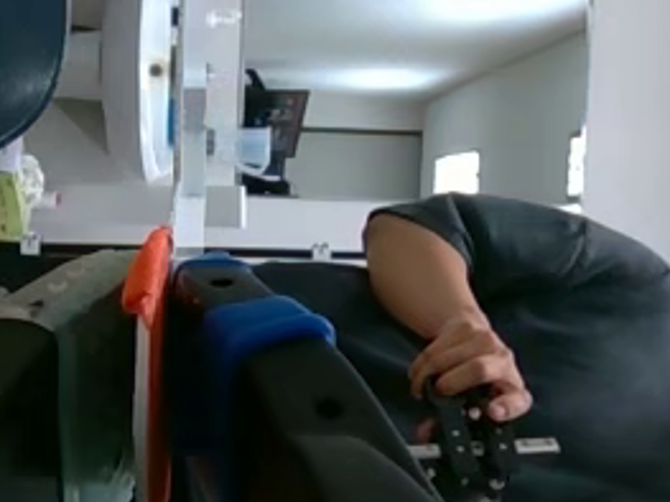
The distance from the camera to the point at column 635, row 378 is 103.6 cm.
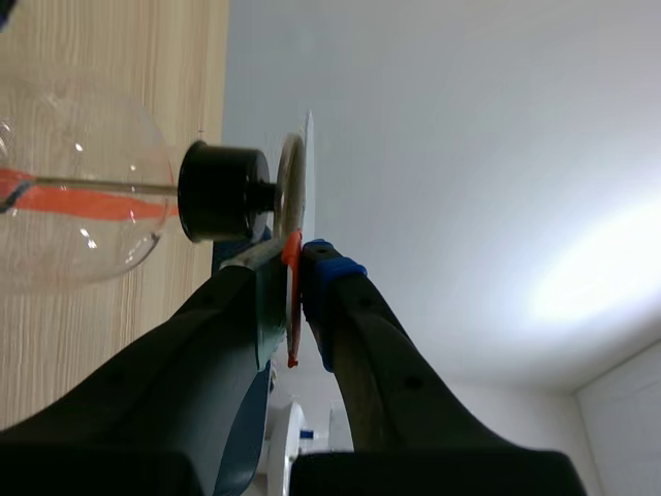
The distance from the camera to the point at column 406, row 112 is 111.3 cm.
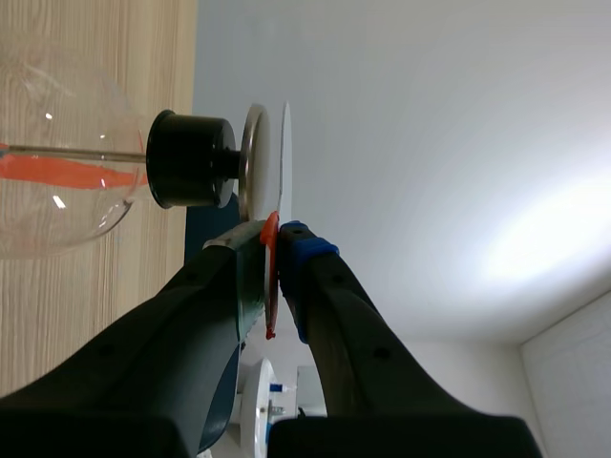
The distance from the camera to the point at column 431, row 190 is 144.5 cm.
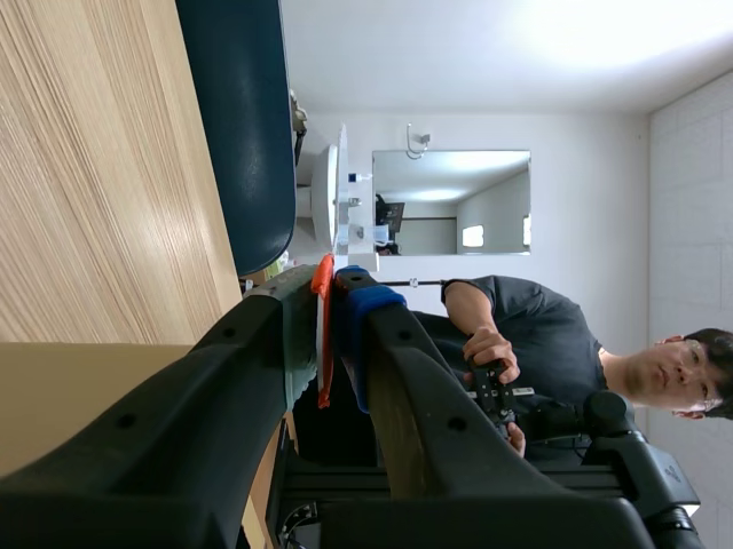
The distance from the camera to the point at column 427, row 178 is 279.2 cm.
